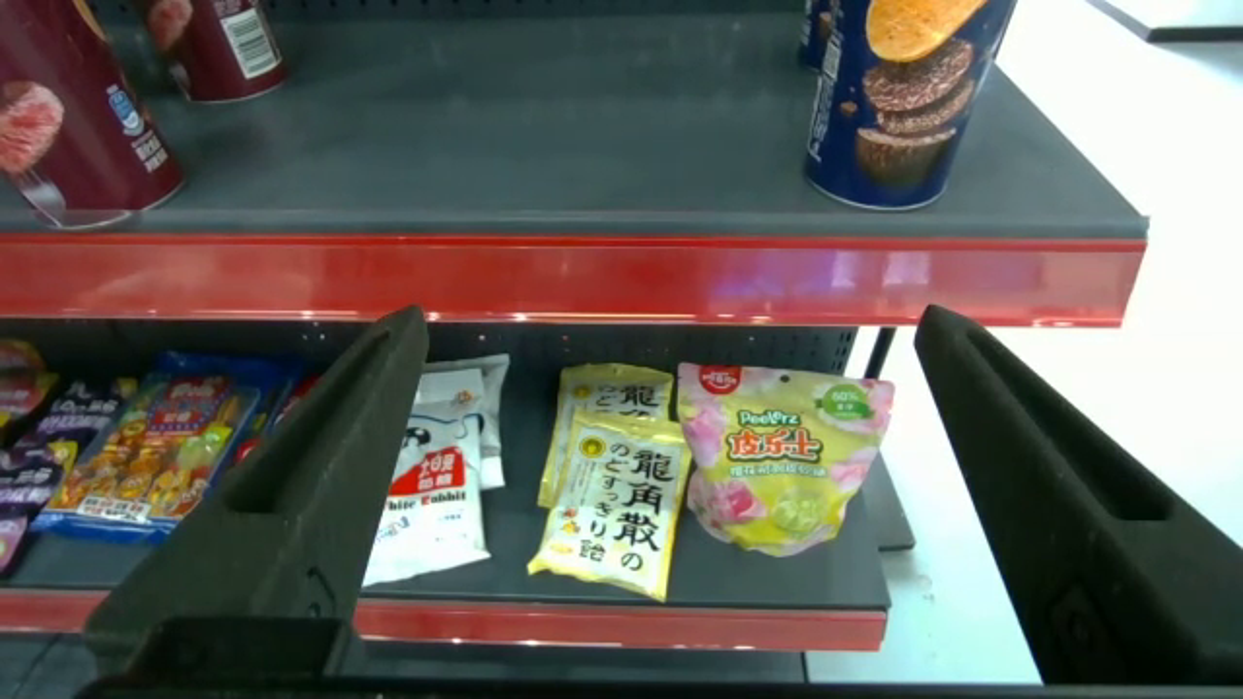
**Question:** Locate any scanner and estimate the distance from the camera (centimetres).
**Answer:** I don't see any scanner in this image.

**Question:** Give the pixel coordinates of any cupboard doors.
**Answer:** I'd need a view that shows the cupboard doors, and this one doesn't.

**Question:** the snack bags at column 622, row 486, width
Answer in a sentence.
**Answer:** The snack bags at column 622, row 486 measures 12.3 cm across.

